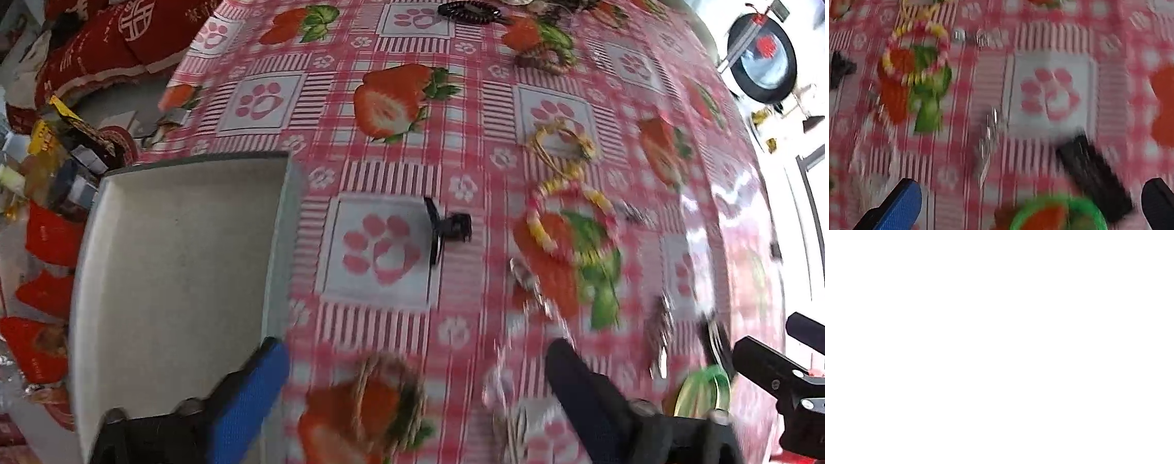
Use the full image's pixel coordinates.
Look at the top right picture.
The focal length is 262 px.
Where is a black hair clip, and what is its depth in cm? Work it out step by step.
Location: (1095, 178)
Opposite edges: (1078, 189), (1110, 167)
Size in pixels = sqrt((1110 - 1078)^2 + (189 - 167)^2) = 39 px
Real size: about 3.0 cm
Depth = focal length * real size / size in pixels = 262 * 3.0 / 39 = 20.2 cm
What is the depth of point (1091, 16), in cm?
21.8
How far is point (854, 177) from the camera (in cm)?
20.6
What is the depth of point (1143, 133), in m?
0.197
